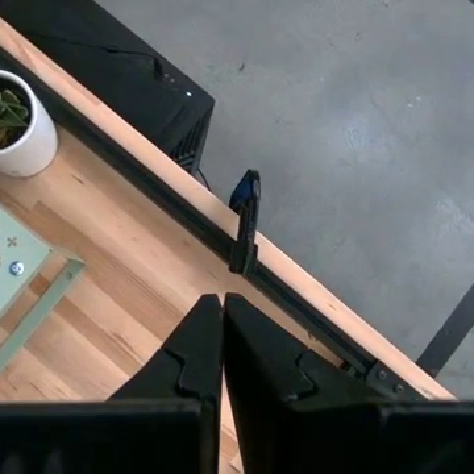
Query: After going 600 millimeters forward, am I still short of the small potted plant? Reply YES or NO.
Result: NO.
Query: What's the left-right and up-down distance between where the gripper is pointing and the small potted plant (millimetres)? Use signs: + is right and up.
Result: [-163, 19]
